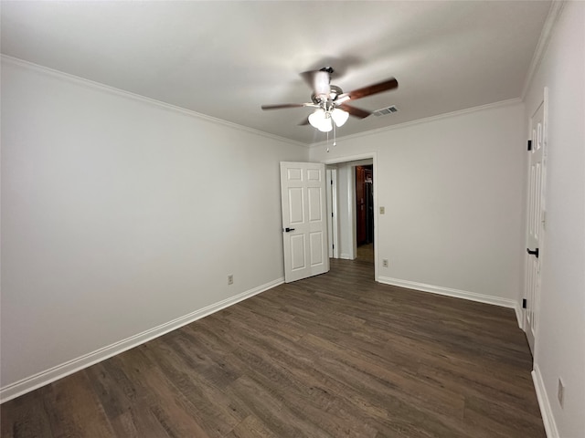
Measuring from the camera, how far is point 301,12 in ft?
4.46

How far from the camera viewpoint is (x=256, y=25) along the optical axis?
1.45 m

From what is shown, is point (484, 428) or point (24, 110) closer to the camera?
point (484, 428)

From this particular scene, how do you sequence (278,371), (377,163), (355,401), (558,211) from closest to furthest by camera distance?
1. (558,211)
2. (355,401)
3. (278,371)
4. (377,163)

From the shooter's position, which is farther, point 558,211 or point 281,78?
point 281,78

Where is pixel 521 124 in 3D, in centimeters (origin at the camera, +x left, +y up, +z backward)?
(-258, 107, -266)

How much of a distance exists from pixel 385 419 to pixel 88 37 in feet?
10.1

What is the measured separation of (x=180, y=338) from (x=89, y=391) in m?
0.77

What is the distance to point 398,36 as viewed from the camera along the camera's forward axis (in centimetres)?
157

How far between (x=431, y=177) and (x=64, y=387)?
444 cm

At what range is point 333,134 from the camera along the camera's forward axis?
3.91 m

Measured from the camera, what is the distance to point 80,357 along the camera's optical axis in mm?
2053

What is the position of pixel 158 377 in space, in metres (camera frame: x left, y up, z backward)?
(1.09, -1.29, -1.92)

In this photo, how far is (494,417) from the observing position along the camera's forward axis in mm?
1456

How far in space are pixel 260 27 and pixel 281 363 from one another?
2509 mm

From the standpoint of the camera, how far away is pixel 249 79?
2.08 metres

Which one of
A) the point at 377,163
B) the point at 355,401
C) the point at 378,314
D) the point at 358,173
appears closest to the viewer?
the point at 355,401

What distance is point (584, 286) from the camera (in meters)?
0.98

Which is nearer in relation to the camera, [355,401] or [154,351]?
[355,401]

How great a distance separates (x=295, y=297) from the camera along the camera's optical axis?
3389mm

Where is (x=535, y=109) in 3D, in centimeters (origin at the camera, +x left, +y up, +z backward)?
(-213, 96, -207)

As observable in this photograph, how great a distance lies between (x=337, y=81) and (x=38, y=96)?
2.43 m

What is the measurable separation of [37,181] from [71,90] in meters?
0.81
